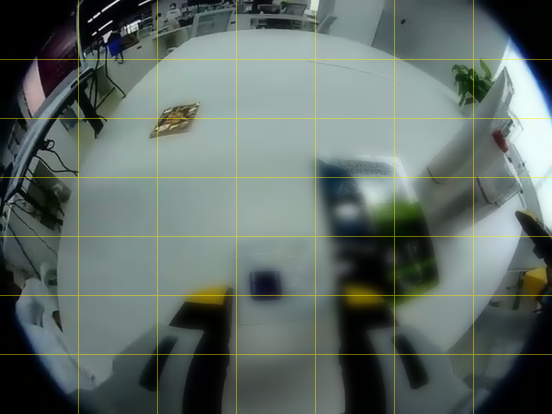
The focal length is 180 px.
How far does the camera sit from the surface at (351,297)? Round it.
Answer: 8 cm
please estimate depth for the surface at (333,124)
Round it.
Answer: 21 cm
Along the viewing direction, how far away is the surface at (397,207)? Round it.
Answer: 16 cm
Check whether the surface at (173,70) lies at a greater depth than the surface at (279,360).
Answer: yes
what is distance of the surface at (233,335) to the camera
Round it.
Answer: 11 cm
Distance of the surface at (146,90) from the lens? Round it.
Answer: 26 cm
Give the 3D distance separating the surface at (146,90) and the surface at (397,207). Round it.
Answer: 50 cm
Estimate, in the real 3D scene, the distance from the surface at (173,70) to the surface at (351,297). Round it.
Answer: 54 cm
